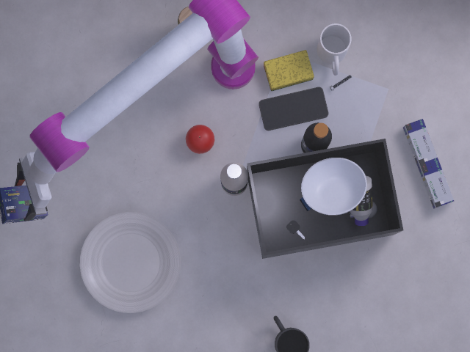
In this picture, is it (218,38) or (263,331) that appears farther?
(263,331)

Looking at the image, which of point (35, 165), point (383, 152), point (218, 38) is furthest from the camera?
point (383, 152)

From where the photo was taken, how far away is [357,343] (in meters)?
2.64

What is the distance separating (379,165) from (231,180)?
365mm

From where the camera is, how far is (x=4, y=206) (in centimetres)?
235.6

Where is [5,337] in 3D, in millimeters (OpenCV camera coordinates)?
(-513, 362, 2638)

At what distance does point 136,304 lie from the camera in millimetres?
2630

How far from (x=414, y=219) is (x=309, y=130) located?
34.4 cm

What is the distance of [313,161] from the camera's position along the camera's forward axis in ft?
8.71

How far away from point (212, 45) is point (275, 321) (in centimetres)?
61.5

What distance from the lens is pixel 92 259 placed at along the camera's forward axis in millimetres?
2646

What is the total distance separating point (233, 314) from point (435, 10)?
33.07 inches

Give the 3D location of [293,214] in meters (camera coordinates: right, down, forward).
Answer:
(0.132, 0.087, 2.665)

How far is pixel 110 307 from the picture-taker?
2623mm

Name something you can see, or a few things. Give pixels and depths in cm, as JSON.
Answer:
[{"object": "phone", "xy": [293, 108], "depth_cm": 268.6}, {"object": "sponge", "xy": [288, 70], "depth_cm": 267.0}]

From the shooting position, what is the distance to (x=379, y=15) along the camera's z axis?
271.8 centimetres

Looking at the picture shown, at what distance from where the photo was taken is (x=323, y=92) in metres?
2.69

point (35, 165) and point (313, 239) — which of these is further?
point (313, 239)
